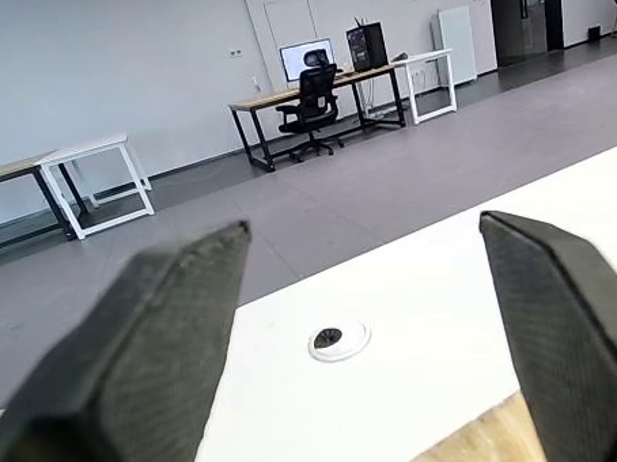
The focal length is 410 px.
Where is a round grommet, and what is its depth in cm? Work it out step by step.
Position in the image: (336, 343)
Edge pixels: (309, 348), (370, 335)
Apparent size = √((370 − 309)² + (348 − 335)²) = 62 px
Actual size ≈ 6.0 cm
Distance from the camera = focal length × actual size ÷ apparent size = 410 × 6.0 ÷ 62 = 39.7 cm
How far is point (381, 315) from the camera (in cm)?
41.6
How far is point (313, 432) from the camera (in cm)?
30.9
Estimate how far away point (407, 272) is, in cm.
47.3
